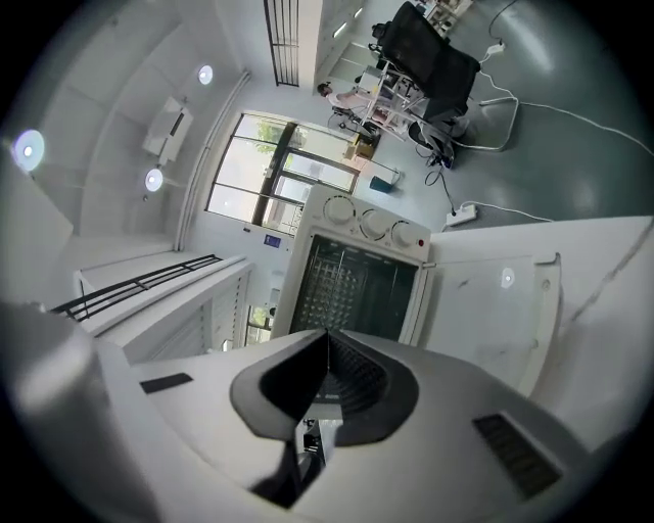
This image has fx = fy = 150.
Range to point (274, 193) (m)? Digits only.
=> 4.21
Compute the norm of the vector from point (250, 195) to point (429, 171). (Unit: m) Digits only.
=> 4.48
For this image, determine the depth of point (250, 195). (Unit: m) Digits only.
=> 4.13
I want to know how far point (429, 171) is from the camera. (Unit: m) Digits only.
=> 1.39
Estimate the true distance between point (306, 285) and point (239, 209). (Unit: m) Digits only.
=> 4.91
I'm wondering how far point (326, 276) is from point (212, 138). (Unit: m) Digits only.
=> 5.68
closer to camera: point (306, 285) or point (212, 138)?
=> point (306, 285)
